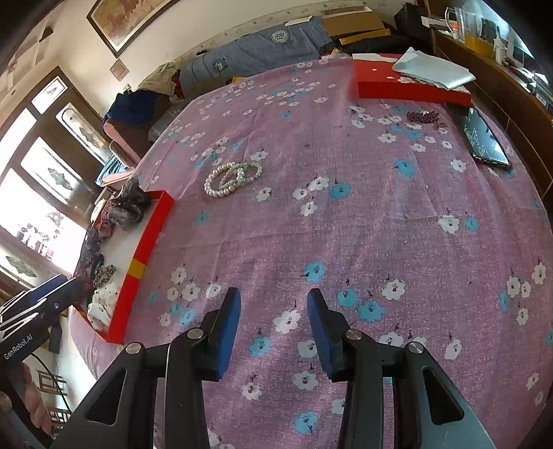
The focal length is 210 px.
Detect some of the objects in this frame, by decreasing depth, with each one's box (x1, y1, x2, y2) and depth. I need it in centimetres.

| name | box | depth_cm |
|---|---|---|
| pearl bracelet | [204, 162, 262, 198] | 30.4 |
| red box | [354, 54, 471, 107] | 26.7 |
| red box | [96, 191, 175, 344] | 22.5 |

